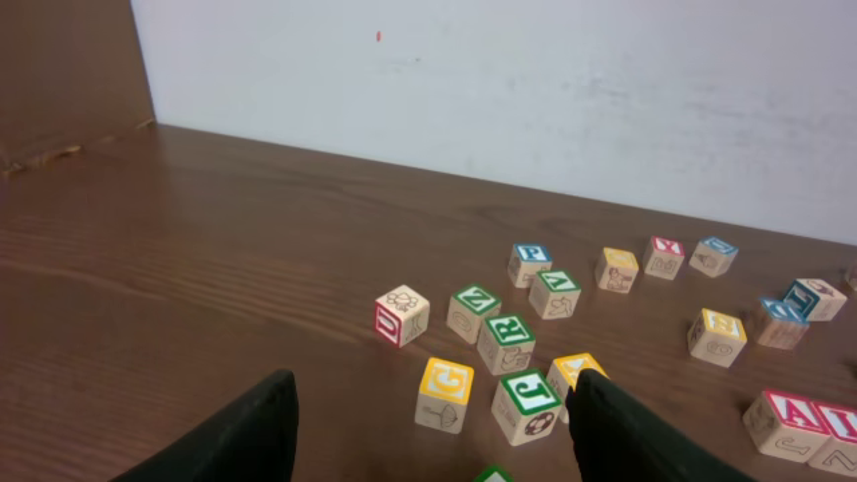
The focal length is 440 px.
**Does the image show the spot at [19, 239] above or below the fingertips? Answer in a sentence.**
In the image, the spot at [19, 239] is above the fingertips.

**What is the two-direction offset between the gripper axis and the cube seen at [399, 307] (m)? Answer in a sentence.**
The gripper should go 0.023 m to the left and 0.111 m down.

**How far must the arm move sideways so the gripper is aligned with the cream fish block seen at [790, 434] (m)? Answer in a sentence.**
It's 0.225 m to the right.

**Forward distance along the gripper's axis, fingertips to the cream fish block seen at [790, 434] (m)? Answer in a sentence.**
It's 0.119 m.

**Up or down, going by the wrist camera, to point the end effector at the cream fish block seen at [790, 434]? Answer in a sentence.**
I'd say down.

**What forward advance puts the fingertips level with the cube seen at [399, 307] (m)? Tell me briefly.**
About 0.194 m.

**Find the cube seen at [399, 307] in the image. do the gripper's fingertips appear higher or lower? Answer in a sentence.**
In the image, the gripper's fingertips appear lower than the cube seen at [399, 307].

